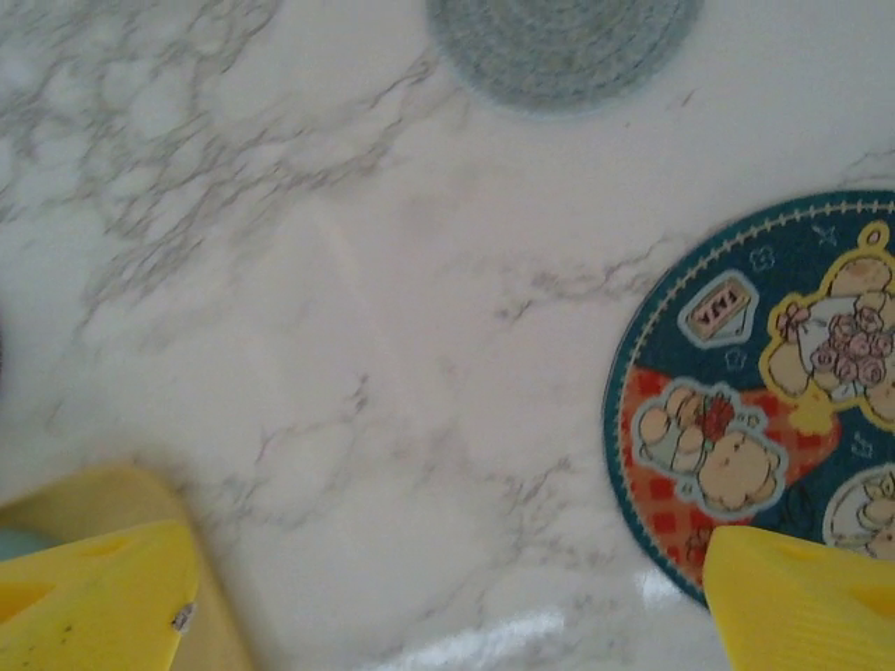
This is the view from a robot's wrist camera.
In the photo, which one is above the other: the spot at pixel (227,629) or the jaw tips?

the jaw tips

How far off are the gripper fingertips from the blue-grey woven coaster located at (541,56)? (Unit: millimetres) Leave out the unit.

195

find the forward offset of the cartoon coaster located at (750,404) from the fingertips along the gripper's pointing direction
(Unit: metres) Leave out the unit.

0.119

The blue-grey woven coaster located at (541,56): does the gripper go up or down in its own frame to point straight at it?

up

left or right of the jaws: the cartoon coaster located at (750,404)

right

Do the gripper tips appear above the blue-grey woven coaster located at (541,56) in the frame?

no

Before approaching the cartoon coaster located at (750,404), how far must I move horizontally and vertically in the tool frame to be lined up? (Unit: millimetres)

119 to the right; 43 down

